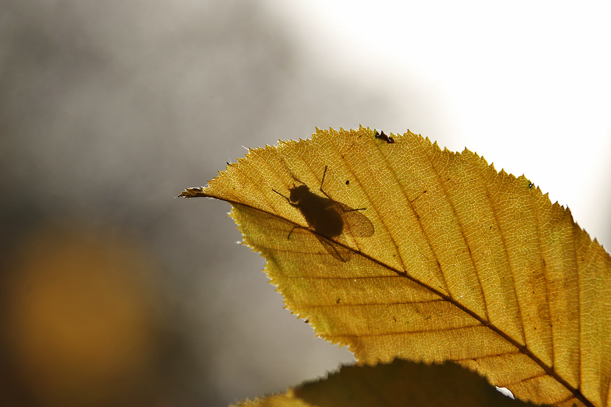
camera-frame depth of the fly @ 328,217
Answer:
Approx. 0.062 meters.
